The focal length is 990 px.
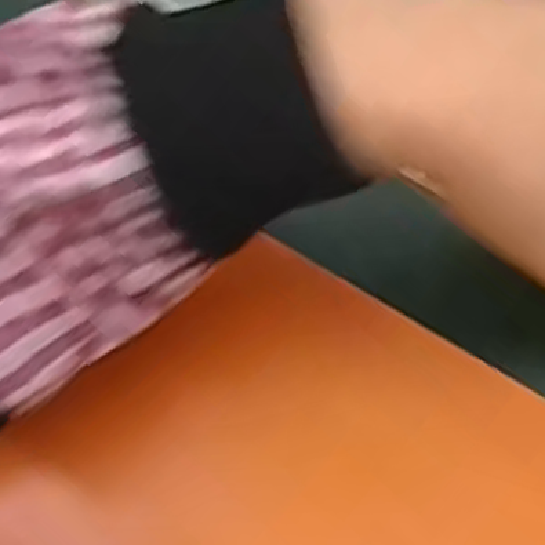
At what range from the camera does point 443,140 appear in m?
0.224

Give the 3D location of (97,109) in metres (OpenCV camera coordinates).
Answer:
(-0.039, -0.037, 0.225)

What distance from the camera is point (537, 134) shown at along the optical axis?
0.748 ft

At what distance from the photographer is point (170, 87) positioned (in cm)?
22.5

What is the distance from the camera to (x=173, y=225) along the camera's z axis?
9.22 inches

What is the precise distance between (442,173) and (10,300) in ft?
0.341

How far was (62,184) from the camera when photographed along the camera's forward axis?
0.704 ft

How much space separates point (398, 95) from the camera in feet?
0.713

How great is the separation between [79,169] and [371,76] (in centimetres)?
6.6

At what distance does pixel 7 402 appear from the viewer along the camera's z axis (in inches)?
9.72

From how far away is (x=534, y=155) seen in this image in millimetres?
230

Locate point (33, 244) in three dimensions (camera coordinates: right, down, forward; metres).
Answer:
(-0.054, -0.007, 0.233)

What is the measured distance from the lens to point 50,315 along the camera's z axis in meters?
0.239

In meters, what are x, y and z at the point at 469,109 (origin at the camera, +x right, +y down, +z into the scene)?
(0.046, -0.038, 0.223)
